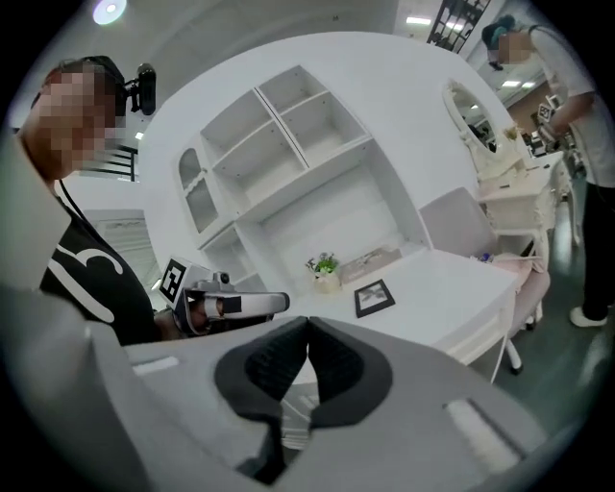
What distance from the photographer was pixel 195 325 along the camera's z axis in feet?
0.464

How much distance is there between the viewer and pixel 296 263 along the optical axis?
862mm

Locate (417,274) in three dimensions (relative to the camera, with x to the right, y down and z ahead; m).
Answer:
(0.369, 0.096, 0.412)

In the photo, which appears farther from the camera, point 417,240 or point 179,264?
point 417,240

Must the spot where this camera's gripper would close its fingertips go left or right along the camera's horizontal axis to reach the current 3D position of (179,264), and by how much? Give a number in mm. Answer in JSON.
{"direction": "left", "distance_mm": 167}

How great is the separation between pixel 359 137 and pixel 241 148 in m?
0.562

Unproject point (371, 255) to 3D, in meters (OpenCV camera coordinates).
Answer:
(0.323, 0.048, 0.695)

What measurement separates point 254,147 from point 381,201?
29.44 inches

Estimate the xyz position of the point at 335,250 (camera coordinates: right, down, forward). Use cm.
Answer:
(16.1, 2.7, 80.8)

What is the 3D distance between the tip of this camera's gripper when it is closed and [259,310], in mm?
57

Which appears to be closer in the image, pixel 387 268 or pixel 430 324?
pixel 430 324

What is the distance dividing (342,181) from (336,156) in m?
0.256

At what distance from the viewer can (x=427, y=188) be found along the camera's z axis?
667mm

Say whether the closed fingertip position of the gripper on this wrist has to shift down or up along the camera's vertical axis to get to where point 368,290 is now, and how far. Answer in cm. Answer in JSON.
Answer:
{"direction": "down", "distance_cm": 11.0}

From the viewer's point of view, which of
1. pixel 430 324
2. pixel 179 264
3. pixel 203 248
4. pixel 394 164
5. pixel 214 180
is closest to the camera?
pixel 179 264

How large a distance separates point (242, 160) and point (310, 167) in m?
0.443

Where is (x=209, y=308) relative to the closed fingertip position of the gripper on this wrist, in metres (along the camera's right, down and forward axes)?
(-0.112, 0.024, 0.041)

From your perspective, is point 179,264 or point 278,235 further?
point 278,235

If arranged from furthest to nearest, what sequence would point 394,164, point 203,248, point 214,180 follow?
point 203,248 → point 214,180 → point 394,164

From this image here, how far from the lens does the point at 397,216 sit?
673 millimetres

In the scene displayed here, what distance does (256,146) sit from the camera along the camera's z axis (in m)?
0.653

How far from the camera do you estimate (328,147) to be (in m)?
0.737

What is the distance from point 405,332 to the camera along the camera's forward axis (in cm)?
24.5

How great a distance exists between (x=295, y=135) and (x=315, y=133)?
12.6 cm

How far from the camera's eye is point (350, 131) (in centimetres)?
57.7

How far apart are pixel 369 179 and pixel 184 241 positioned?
1.483m

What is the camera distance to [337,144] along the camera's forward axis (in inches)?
28.48
